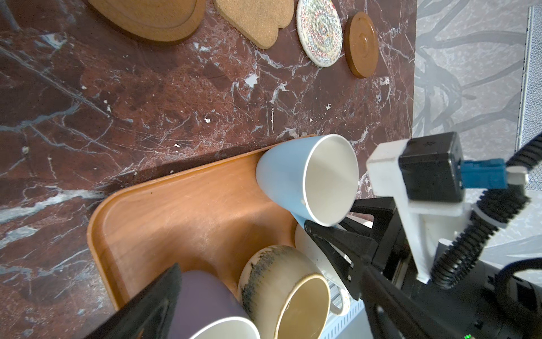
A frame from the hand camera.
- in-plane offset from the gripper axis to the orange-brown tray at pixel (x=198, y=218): 7.9 cm left, 5.5 cm down
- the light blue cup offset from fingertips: 2.9 cm right, 1.6 cm up, 9.4 cm forward
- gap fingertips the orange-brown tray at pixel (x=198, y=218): 14.5 cm
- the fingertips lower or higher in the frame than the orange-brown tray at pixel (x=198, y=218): lower
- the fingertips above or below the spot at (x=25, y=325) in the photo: above
